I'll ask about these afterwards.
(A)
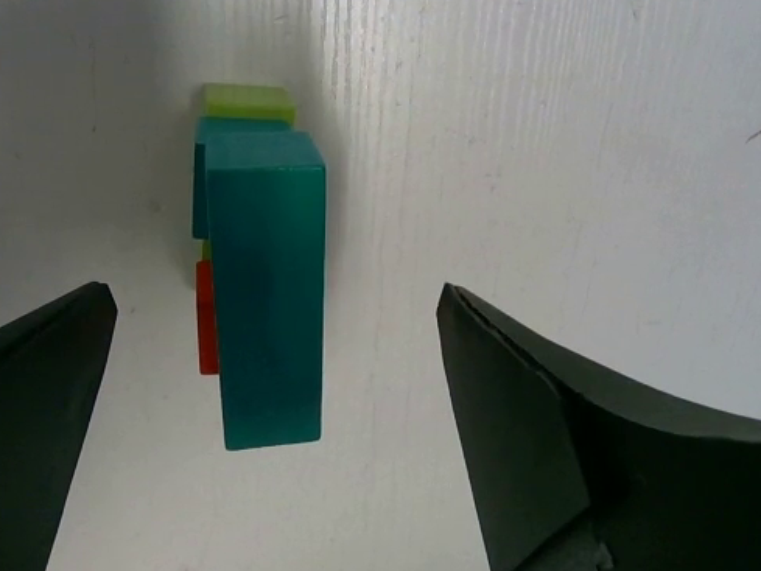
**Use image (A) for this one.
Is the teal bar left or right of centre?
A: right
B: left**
B

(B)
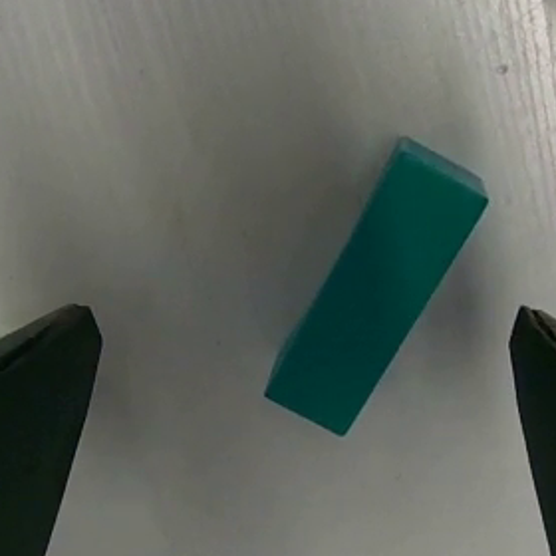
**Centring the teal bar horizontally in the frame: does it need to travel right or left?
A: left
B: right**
A

